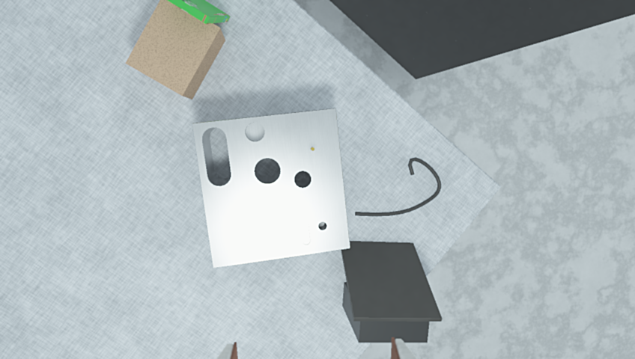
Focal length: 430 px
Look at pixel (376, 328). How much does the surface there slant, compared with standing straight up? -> 90 degrees
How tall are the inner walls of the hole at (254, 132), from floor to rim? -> 14 mm
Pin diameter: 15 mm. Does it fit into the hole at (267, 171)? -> Yes
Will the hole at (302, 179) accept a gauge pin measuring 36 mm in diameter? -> No
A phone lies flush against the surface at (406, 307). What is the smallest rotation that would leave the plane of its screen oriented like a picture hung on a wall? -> 28 degrees
